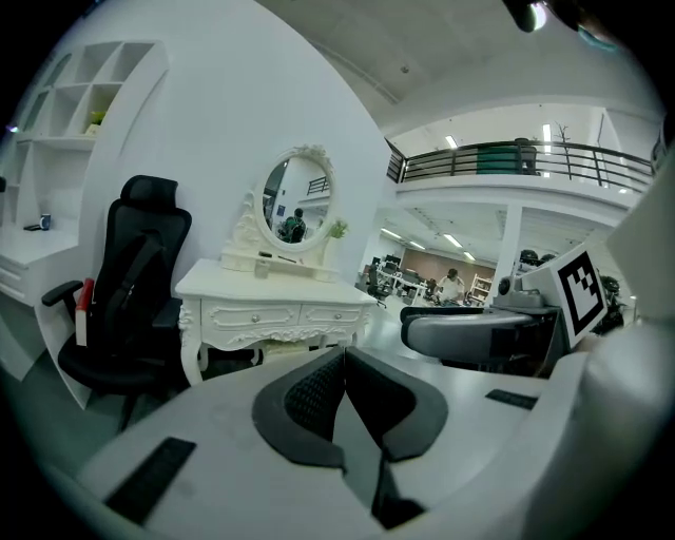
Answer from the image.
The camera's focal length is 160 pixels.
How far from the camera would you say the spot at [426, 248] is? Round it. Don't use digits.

Five hundred forty-nine centimetres.

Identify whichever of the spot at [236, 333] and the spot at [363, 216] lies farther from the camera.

The spot at [363, 216].

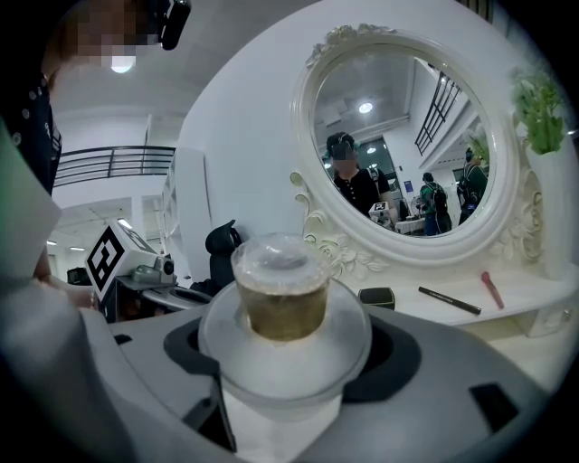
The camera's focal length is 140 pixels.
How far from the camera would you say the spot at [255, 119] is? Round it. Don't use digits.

Fifty-four centimetres.

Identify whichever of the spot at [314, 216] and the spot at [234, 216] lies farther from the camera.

The spot at [234, 216].

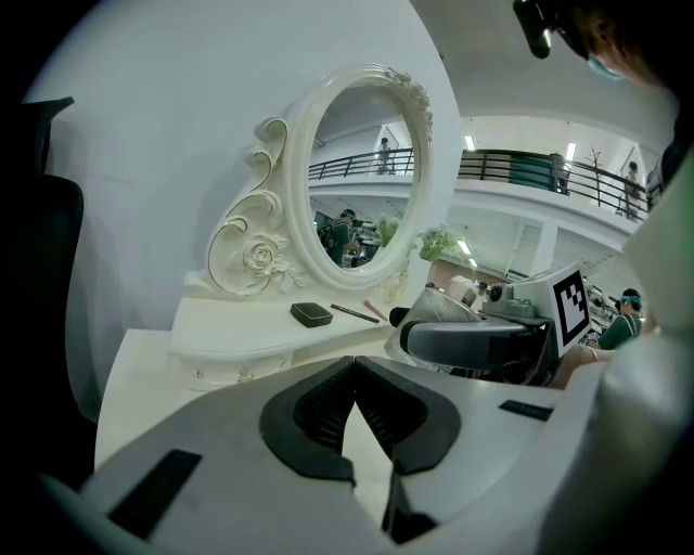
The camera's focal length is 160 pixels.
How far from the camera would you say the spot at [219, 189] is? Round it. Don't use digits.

Twenty-three centimetres.

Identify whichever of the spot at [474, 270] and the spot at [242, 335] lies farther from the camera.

The spot at [474, 270].

